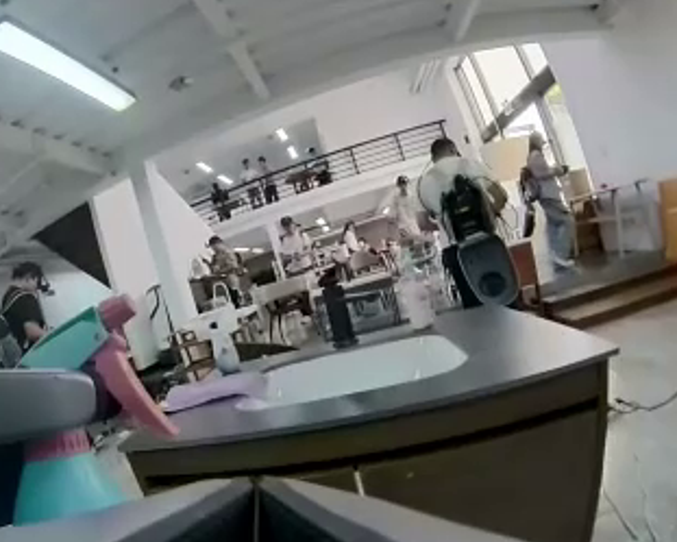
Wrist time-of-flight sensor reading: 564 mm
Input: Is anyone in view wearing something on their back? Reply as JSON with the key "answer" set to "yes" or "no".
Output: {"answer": "yes"}
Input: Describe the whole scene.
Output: A dark countertop with a white sink stands in the foreground, with a purple cloth and some bottles on it and a teal and pink spray bottle at the left. Behind it, several people are standing or working around tables in a bright, white-walled room. More people are on an upper level behind a black railing.
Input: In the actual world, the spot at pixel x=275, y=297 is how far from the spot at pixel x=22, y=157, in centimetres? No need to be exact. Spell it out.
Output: three hundred nine centimetres
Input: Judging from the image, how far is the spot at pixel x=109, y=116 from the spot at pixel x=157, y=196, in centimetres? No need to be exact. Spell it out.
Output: one hundred two centimetres
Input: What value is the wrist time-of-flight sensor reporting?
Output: The wrist time-of-flight sensor is reporting 564 mm.
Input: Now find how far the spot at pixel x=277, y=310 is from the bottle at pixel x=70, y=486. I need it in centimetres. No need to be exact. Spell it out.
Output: three hundred seventy-nine centimetres
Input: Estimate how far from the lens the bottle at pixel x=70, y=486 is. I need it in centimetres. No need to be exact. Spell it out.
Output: nine centimetres
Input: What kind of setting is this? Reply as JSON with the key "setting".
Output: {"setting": "large indoor workspace with an upper level"}
